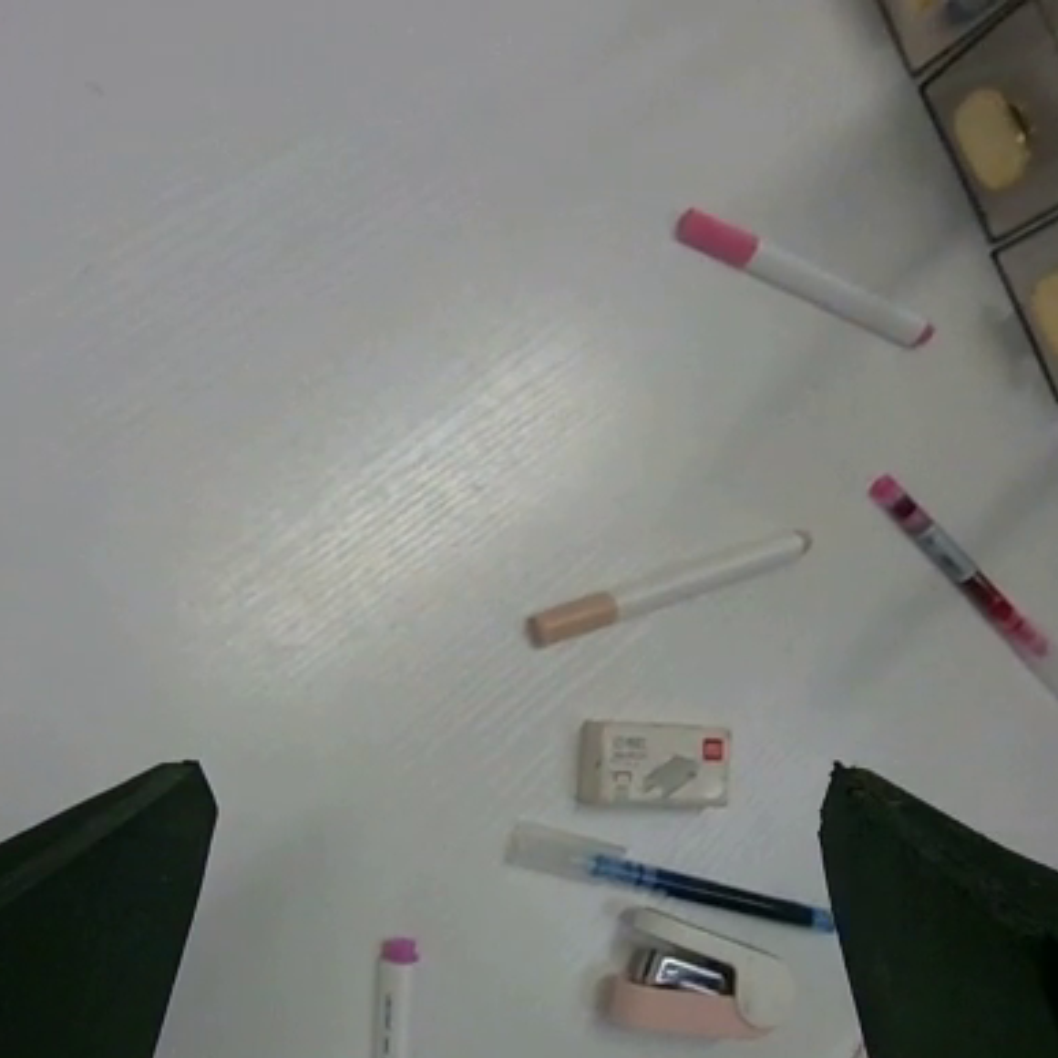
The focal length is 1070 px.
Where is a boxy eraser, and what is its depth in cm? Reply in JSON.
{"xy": [632, 764], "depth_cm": 39.0}
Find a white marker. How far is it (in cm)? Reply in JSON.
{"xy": [703, 233], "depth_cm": 42.3}
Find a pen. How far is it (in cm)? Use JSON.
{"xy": [548, 848], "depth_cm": 38.9}
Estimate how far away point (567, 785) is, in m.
0.396
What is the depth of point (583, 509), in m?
0.404
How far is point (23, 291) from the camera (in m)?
0.336
